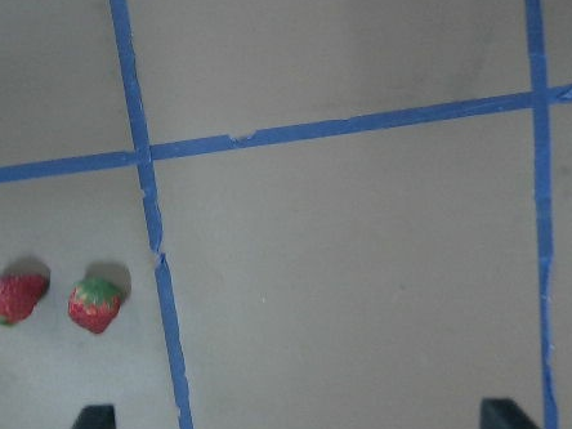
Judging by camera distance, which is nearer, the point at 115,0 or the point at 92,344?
the point at 115,0

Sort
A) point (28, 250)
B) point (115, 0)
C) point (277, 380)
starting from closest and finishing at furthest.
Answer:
point (115, 0)
point (28, 250)
point (277, 380)

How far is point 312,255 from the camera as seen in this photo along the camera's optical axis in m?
0.38

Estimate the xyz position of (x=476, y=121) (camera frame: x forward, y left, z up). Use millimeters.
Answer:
(373, -116, 57)

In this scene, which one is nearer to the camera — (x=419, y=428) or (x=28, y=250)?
(x=28, y=250)

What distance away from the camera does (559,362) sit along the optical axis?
1.339 feet

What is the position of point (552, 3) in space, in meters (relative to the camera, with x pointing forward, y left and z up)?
(0.362, -0.158, 0.125)

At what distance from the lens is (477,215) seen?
0.39 metres

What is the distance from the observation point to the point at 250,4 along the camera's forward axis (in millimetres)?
350

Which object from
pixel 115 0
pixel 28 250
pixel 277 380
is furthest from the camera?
pixel 277 380

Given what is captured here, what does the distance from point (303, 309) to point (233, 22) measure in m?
0.18

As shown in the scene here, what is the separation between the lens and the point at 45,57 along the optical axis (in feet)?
1.14

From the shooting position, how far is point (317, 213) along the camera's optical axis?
37.8cm

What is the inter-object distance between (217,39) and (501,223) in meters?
0.21

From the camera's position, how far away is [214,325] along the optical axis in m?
0.39

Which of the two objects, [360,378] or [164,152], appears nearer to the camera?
[164,152]

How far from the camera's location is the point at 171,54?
35.3 centimetres

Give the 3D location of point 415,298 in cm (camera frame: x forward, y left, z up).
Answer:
(39.3, -8.3, -5.4)

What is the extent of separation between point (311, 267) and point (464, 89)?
144 millimetres

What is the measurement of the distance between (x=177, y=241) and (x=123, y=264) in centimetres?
3.8

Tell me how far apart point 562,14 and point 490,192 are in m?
0.11

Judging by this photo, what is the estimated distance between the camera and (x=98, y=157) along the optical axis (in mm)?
362

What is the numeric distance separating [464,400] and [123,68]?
1.009ft
